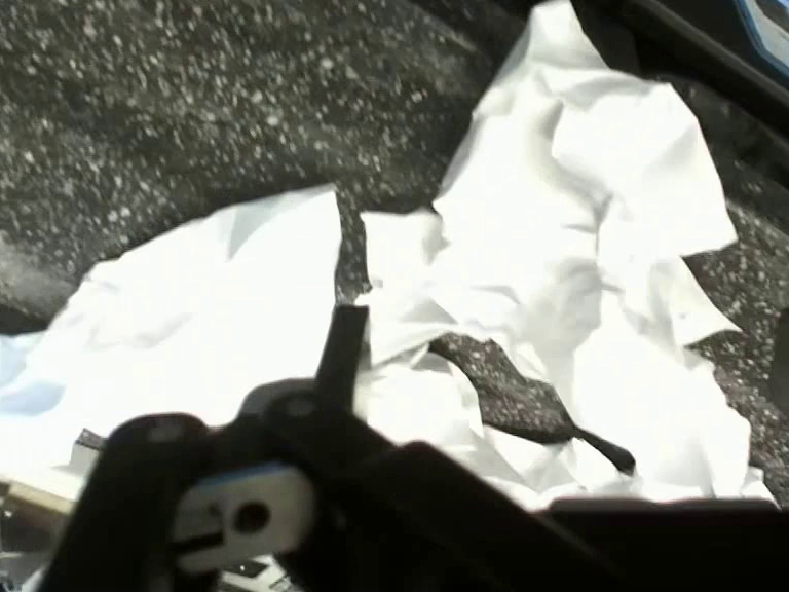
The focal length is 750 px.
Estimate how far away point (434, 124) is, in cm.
25.5
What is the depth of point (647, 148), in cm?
21.9
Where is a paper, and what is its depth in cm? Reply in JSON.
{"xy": [535, 266], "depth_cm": 24.8}
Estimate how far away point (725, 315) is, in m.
0.303
